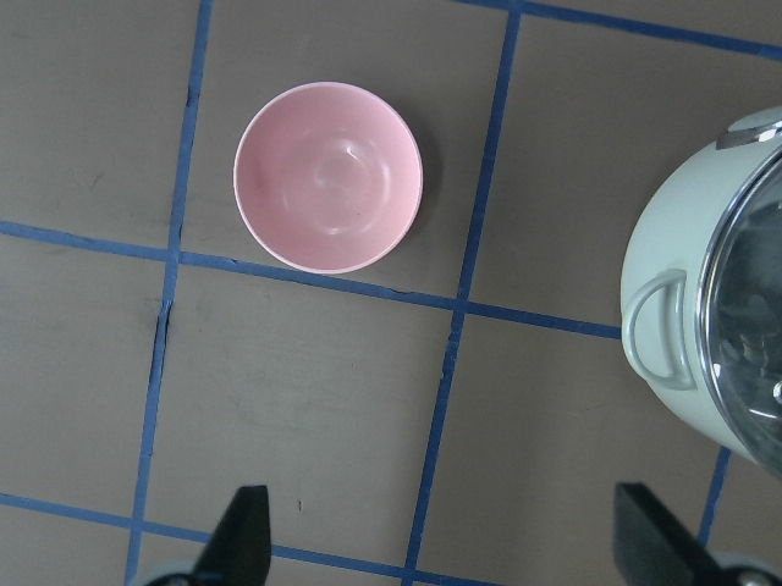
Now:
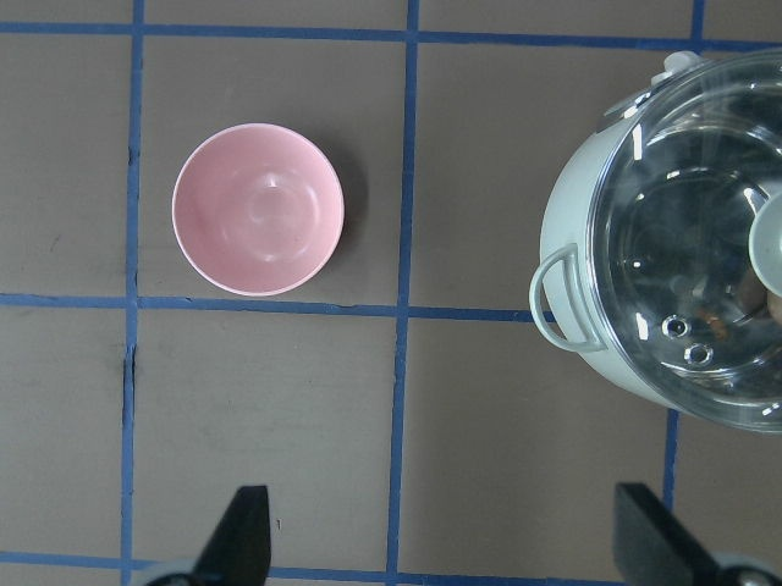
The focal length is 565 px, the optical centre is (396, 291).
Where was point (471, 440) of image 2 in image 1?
[512, 448]
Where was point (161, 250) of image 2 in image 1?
[211, 205]
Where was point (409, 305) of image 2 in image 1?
[469, 300]
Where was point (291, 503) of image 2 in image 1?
[316, 486]
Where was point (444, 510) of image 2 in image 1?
[472, 515]
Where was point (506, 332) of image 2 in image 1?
[567, 343]
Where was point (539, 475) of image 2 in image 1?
[576, 493]
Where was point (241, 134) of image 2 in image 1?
[320, 93]
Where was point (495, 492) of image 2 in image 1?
[528, 504]
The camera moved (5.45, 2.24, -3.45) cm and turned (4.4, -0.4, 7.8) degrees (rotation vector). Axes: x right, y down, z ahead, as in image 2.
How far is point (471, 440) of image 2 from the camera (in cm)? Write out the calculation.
Same point in image 1: (512, 448)
Lens distortion: small
Without the rotation = (512, 448) rotated by (-4.4, 0.4, -7.8) degrees = (543, 478)
Parallax in x = 543 - 471 = 72 px
Pixels from centre = 543 - 396 = 147 px
Depth = (focal length * move right - pixels from centre * move ahead) / parallax = (565 * 5.45 - 147 * (-3.45)) / 72 = (3079.25 - (-507.15)) / 72 = 3586.4 / 72 = 49.8 cm
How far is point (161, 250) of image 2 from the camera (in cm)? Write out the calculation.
Same point in image 1: (211, 205)
Lens distortion: small
Without the rotation = (211, 205) rotated by (-4.4, 0.4, -7.8) degrees = (210, 274)
Parallax in x = 210 - 161 = 49 px
Pixels from centre = 210 - 396 = -186 px
Depth = (focal length * move right - pixels from centre * move ahead) / parallax = (565 * 5.45 - (-186) * (-3.45)) / 49 = (3079.25 - 641.7) / 49 = 2437.55 / 49 = 49.7 cm
